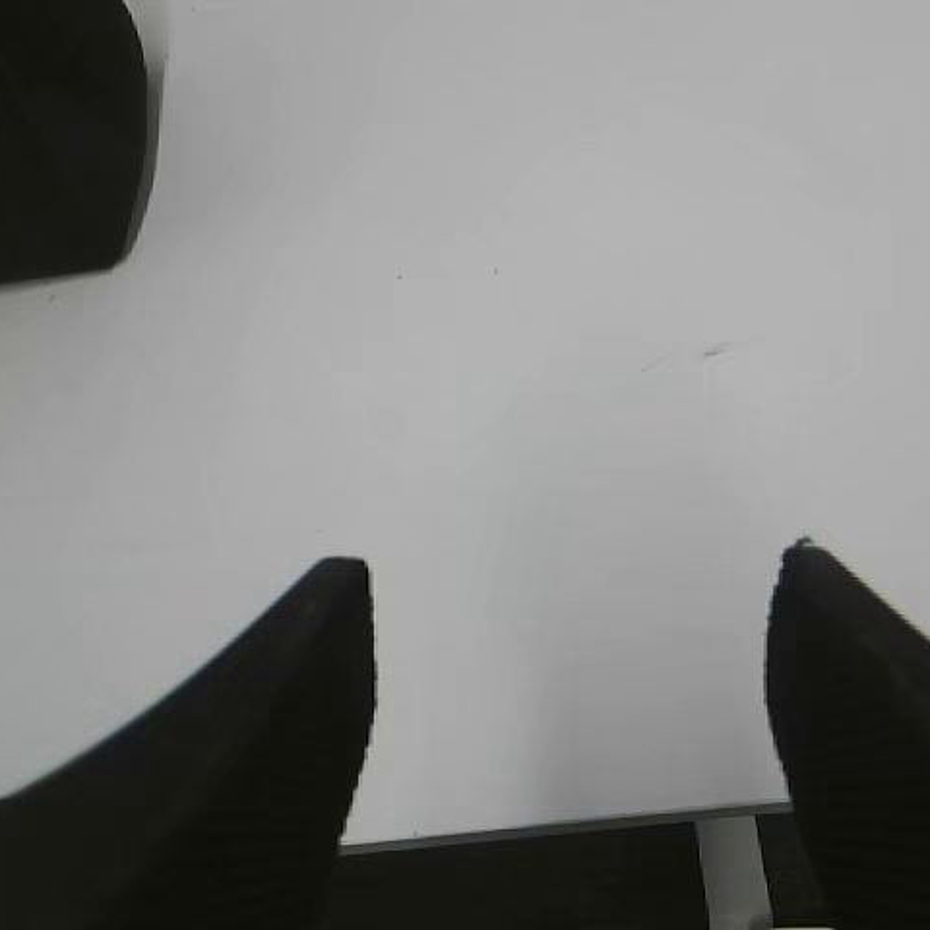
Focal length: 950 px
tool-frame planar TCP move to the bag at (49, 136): 17 cm left and 3 cm up.
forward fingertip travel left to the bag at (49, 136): 24 cm.
